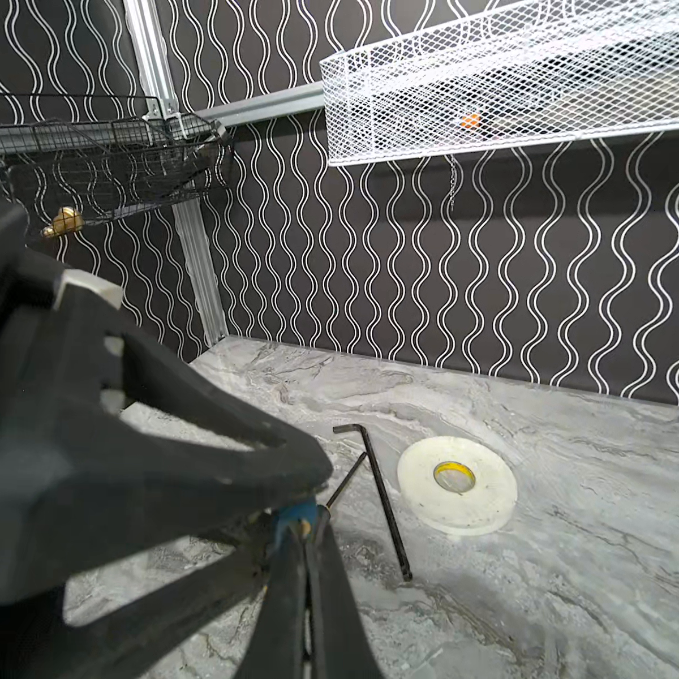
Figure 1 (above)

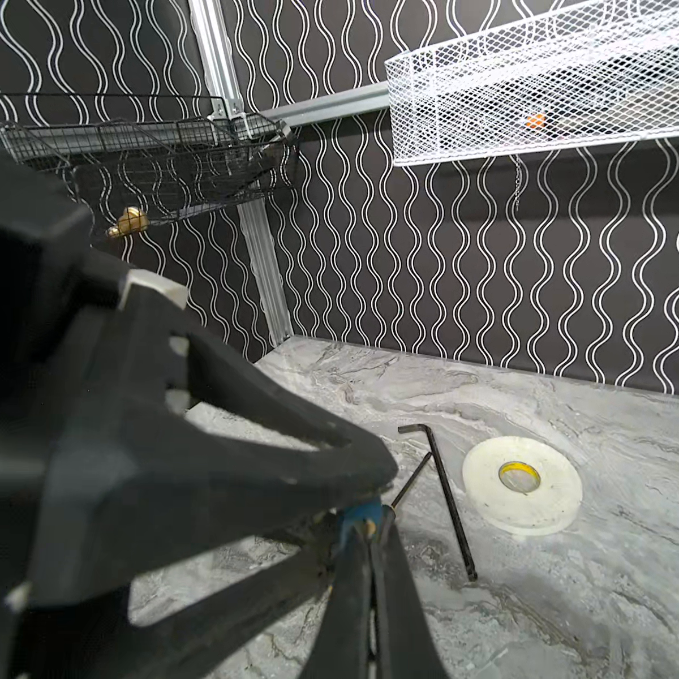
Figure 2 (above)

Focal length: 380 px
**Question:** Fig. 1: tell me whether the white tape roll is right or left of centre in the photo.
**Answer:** Right.

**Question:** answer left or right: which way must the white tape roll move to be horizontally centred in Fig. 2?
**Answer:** Left.

